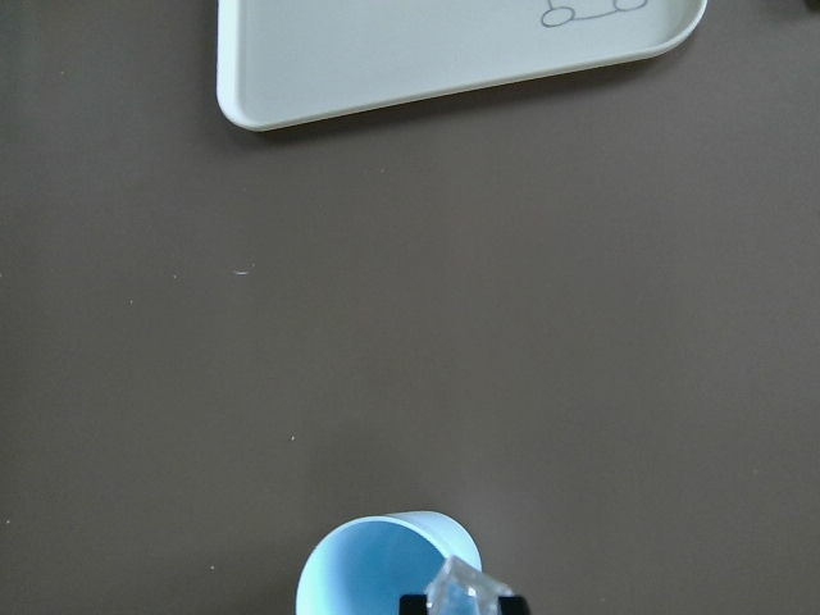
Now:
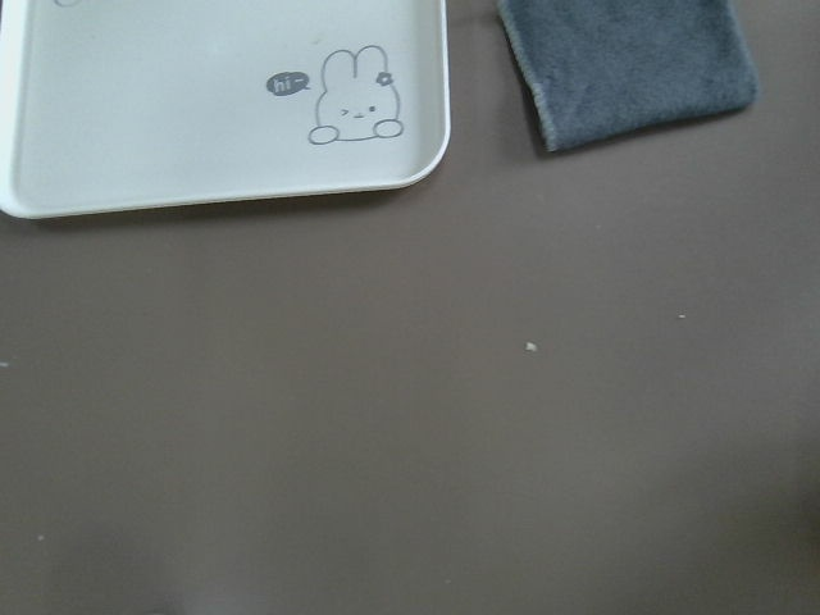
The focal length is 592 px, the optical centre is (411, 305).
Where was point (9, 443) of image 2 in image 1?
[250, 348]
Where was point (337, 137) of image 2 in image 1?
[573, 17]
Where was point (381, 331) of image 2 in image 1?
[639, 209]
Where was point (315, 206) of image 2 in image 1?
[554, 89]
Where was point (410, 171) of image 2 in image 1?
[662, 38]
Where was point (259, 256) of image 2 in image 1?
[496, 146]
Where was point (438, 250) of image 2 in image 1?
[700, 119]
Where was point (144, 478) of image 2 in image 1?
[390, 374]
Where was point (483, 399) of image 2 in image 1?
[769, 271]
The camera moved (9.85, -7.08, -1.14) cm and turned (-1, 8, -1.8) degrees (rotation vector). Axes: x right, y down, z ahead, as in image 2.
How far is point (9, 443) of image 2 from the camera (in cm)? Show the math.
Same point in image 1: (250, 348)
Lens distortion: small
Corrected for the turn = (250, 348) rotated by (1, -8, 1.8) degrees = (156, 333)
Parallax in x = 156 - 9 = 147 px
Pixels from centre = 156 - 411 = -255 px
Depth = (focal length * move right - pixels from centre * move ahead) / parallax = (592 * 9.85 - (-255) * (-1.14)) / 147 = (5831.2 - 290.7) / 147 = 5540.5 / 147 = 37.7 cm
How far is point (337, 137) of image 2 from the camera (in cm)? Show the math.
Same point in image 1: (573, 17)
Lens distortion: small
Corrected for the turn = (573, 17) rotated by (1, -8, 1.8) degrees = (497, 16)
Parallax in x = 497 - 337 = 160 px
Pixels from centre = 497 - 411 = 86 px
Depth = (focal length * move right - pixels from centre * move ahead) / parallax = (592 * 9.85 - 86 * (-1.14)) / 160 = (5831.2 - (-98.04)) / 160 = 5929.24 / 160 = 37.1 cm
